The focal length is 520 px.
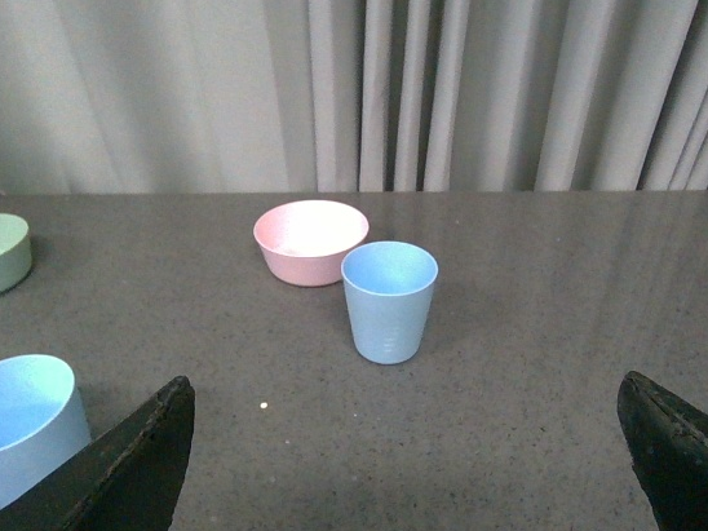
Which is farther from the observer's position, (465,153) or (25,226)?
(465,153)

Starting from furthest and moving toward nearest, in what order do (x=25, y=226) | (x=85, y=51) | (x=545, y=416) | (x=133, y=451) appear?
(x=85, y=51), (x=25, y=226), (x=545, y=416), (x=133, y=451)

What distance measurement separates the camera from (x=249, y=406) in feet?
1.300

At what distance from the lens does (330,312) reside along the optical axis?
0.500 meters

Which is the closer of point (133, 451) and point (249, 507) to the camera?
point (133, 451)

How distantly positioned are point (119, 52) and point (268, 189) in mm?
250

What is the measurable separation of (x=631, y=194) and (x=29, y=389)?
0.751 meters

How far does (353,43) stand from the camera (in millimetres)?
628

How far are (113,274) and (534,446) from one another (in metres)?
0.456

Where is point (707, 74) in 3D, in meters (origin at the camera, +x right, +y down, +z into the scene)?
(0.427, -0.232, 0.613)

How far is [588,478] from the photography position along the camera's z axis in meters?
0.337

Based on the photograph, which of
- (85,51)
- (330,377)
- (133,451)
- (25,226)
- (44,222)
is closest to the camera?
(133,451)

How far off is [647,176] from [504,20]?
0.312 metres

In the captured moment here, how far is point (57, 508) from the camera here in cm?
6.5

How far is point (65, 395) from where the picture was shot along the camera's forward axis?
0.333m

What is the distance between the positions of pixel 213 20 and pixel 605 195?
571mm

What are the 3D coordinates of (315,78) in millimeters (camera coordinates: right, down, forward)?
(-47, -234, 645)

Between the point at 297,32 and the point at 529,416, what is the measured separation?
505mm

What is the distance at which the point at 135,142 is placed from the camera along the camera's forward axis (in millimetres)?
706

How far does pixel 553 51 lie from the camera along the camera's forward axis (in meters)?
0.650

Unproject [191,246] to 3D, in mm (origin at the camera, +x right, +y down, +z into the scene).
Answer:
(-193, -23, 615)

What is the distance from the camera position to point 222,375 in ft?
1.398
